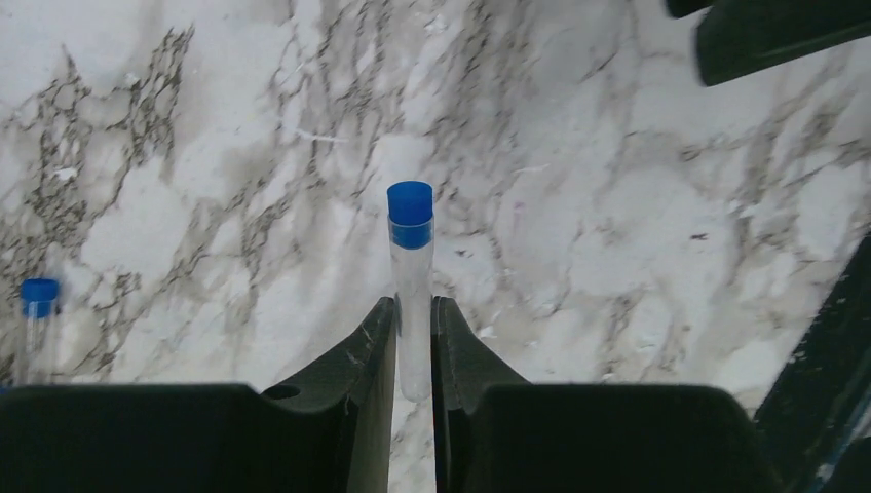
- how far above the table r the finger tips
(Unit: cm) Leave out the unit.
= 8.7
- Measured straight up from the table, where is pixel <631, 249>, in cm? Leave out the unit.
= 0.0
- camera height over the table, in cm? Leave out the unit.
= 23.2
